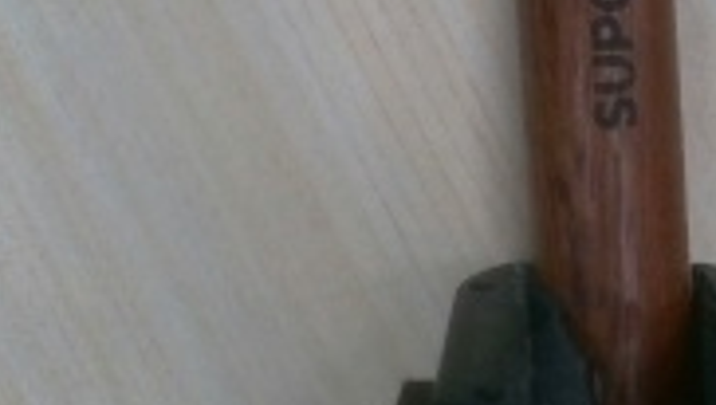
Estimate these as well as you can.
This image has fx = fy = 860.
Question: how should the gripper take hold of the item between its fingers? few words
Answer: Close fingers on both sides, firmly

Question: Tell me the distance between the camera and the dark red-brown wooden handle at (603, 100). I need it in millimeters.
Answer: 83 mm

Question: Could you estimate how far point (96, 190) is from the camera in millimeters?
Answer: 121 mm

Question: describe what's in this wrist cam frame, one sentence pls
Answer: A reddish-brown wooden handle with dark lettering sits between dark gripper fingers, over a pale wood-grain surface.

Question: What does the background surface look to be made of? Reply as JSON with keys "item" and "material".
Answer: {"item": "background surface", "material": "light wood or wood-look laminate"}

